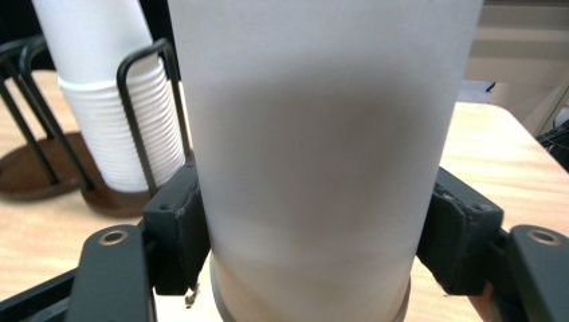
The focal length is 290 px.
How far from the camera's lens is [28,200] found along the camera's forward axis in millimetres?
261

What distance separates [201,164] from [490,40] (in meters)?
1.633

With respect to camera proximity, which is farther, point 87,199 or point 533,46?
point 533,46

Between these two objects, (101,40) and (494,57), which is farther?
(494,57)

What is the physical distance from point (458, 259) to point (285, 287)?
1.70 inches

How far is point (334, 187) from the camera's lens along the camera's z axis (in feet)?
0.175

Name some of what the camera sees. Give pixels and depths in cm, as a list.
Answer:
- cup (322,154): 5.0 cm

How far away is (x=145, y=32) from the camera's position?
21.1 cm

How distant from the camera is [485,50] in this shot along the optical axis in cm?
131.3

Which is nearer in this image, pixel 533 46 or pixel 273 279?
pixel 273 279

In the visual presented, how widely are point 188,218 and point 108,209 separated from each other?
0.211 meters

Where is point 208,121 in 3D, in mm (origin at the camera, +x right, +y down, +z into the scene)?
(-14, -8, 55)

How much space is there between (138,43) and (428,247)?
0.218 meters

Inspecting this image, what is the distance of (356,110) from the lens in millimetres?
47

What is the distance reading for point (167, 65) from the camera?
243 millimetres

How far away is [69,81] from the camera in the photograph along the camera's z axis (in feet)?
0.662

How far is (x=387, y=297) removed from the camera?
2.94 inches

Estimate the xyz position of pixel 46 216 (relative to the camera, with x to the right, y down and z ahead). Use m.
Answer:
(-0.204, 0.047, 0.249)
